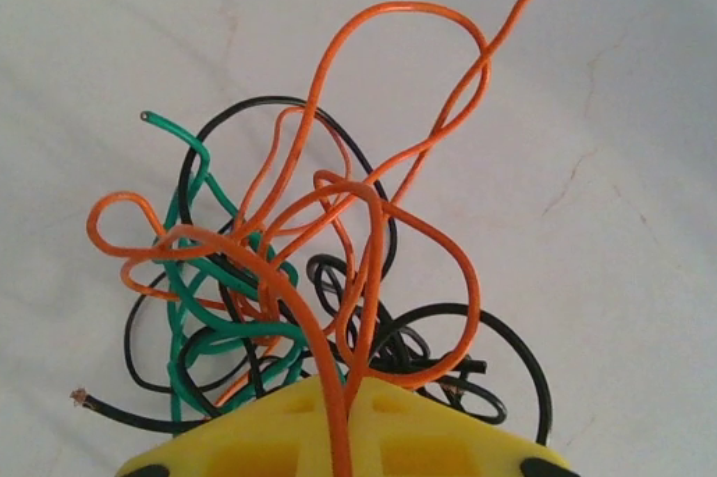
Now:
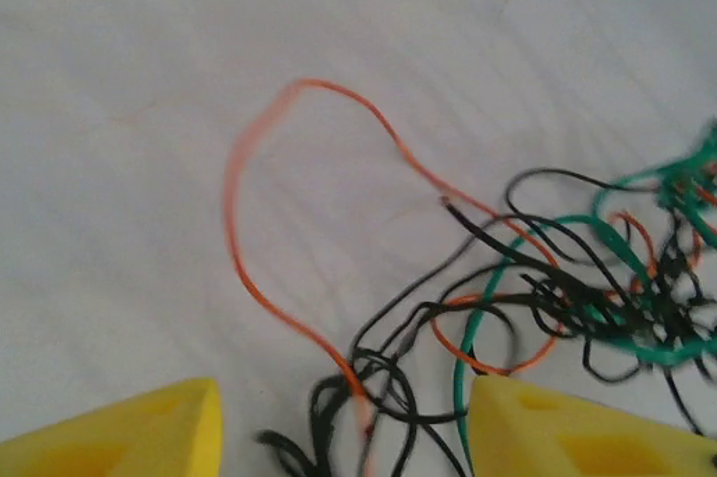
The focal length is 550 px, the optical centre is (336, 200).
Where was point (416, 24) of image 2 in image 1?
[130, 92]
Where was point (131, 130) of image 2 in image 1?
out of view
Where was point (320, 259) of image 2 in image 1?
[44, 413]
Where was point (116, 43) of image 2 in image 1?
out of view
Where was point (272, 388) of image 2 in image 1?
out of view
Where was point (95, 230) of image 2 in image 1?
out of view
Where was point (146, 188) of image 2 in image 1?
out of view
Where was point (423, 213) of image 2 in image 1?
[159, 318]
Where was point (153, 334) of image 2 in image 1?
out of view
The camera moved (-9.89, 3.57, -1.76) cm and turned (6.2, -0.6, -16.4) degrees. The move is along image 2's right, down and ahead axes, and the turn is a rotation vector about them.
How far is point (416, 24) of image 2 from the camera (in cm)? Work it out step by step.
Match in image 1: (130, 92)
Lens distortion: small
Corrected for the turn = (130, 92) rotated by (-6.2, 0.6, 16.4) degrees = (170, 101)
Shift in x = 170 - 416 = -246 px
Pixels from centre = 170 - 336 = -166 px
Depth = (focal length * move right - pixels from centre * move ahead) / shift = (550 * (-9.89) - (-166) * (-1.76)) / (-246) = (-5439.5 - 292.16) / (-246) = -5731.66 / (-246) = 23.3 cm
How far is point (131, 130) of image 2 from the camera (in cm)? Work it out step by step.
Match in image 1: out of view, so can't triangulate
Estimated depth ≈ 17.7 cm
